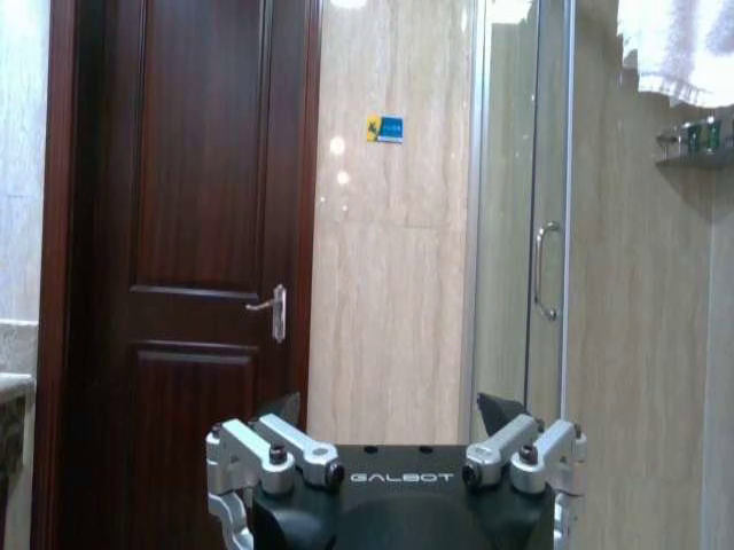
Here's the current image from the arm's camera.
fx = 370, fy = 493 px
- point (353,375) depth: 124.5cm
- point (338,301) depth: 124.1cm
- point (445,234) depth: 127.2cm
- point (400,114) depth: 126.2cm
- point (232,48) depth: 131.2cm
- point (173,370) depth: 129.5cm
